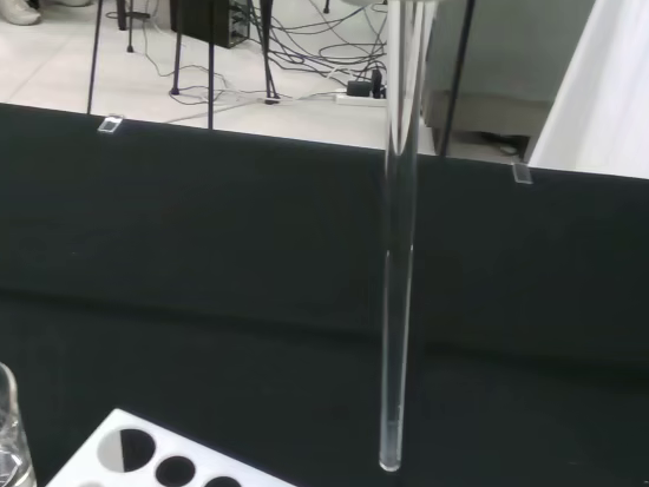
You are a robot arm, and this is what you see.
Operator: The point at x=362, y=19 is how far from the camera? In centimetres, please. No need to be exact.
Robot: 345 cm
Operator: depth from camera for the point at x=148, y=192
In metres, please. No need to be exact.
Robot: 0.76 m
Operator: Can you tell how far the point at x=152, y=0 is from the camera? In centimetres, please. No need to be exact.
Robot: 322 cm
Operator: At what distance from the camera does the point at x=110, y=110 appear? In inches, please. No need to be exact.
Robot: 97 in
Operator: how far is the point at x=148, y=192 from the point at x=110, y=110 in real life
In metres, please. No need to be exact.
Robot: 1.84 m
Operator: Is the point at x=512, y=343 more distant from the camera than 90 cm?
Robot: No
